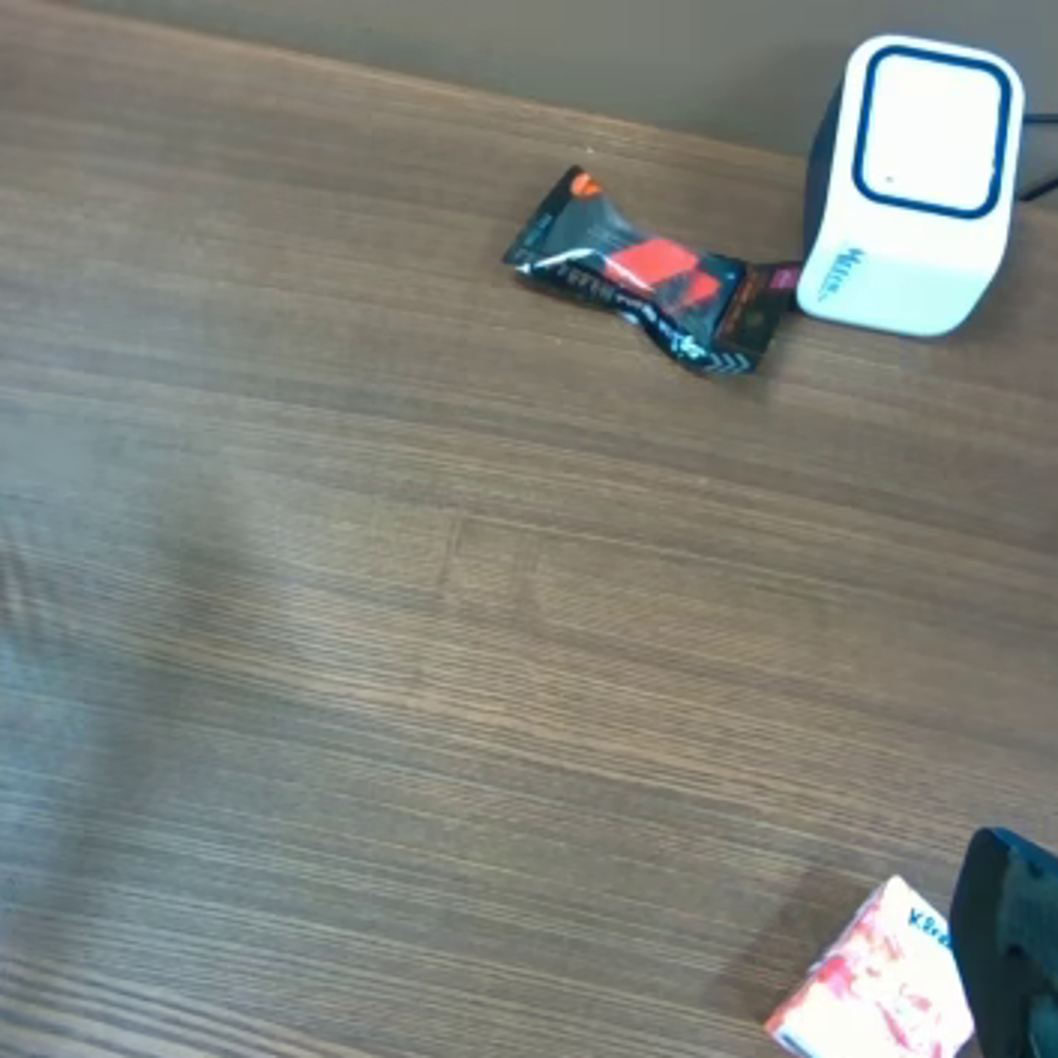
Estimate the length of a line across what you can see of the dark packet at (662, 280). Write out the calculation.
Physical size ≈ 13.7 cm
Endpoints: (529, 222), (773, 330)
Apparent size = √((773 - 529)² + (330 - 222)²) = 267 px
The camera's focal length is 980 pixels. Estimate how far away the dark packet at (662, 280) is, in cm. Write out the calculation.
Distance from the camera = focal length × physical size / apparent size = 980 × 13.7 / 267 = 50.3 cm
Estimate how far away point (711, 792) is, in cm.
40.2
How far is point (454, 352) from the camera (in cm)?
49.2
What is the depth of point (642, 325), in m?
0.502
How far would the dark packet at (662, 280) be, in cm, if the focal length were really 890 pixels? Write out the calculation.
Distance from the camera = focal length × physical size / apparent size = 890 × 13.7 / 267 = 45.7 cm
